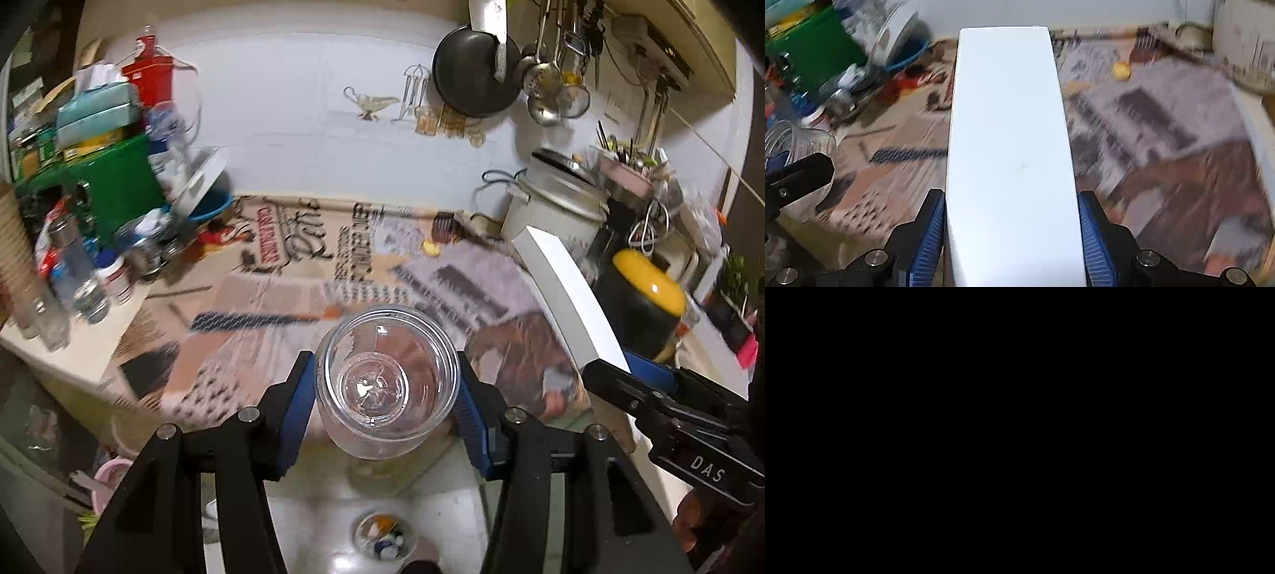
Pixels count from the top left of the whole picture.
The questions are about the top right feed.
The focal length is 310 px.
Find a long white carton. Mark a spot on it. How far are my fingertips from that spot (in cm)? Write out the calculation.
Where the fingertips would meet: pixel (1011, 207), depth: about 12.9 cm
Long white carton: pixel (1012, 172), depth: about 11.8 cm
Ahead = object depth - fingertip depth = 11.8 - 12.9 = -1.1 cm
Right of the fingertips: about 0.1 cm
Down from the fingertips: about -1.7 cm
Total distance = sqrt(ahead^2 + right^2 + down^2) = sqrt((-1.1)^2 + 0.1^2 + (-1.7)^2) = 2.0 cm
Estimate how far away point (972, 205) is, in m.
0.11
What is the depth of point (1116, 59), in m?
0.65
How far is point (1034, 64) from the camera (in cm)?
14.7
